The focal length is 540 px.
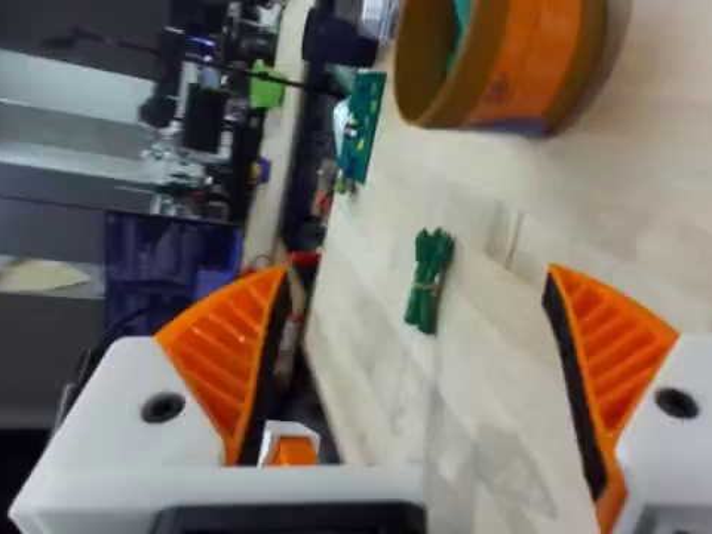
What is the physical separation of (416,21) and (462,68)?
0.137m

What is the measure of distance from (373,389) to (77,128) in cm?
545.3

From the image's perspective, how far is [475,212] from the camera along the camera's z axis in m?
0.490

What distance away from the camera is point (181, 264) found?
1.608 metres

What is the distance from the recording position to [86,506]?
10.1cm

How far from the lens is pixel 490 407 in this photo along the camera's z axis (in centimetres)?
42.7

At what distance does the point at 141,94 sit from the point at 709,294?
5615 mm

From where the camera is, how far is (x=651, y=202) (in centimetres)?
29.0

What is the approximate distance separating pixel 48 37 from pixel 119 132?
3.058ft

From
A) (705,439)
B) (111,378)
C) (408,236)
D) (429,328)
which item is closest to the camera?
(705,439)

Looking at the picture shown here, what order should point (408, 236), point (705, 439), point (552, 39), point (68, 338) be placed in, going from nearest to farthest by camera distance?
1. point (705, 439)
2. point (552, 39)
3. point (408, 236)
4. point (68, 338)

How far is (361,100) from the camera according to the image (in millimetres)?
856

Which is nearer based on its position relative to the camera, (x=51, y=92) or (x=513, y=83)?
(x=513, y=83)

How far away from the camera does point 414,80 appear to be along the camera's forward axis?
0.427 metres

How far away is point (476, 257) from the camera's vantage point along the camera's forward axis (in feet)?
1.566

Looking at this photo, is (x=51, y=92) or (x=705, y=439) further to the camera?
(x=51, y=92)

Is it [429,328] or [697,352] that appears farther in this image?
[429,328]

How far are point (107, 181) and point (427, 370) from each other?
5687 mm

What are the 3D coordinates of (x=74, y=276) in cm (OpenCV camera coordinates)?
(-157.5, 5.3, 321.5)

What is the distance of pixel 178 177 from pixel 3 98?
1612mm

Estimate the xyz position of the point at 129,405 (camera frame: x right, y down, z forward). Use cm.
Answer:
(-4.7, 2.9, 11.8)

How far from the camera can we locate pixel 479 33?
0.302m

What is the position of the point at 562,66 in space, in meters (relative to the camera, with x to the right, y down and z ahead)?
(0.133, -0.130, 0.336)
